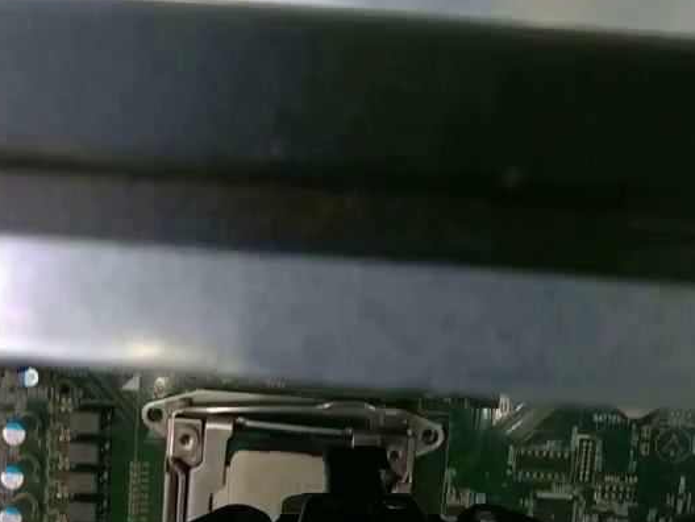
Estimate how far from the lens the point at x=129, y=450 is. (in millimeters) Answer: About 176 mm.
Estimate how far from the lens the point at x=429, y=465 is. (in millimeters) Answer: About 182 mm.
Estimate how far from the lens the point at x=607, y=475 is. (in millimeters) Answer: About 185 mm.
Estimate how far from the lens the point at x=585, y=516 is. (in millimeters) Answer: About 185 mm.
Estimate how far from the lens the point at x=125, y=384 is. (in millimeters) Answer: About 176 mm.
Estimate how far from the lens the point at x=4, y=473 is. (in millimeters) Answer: About 166 mm.
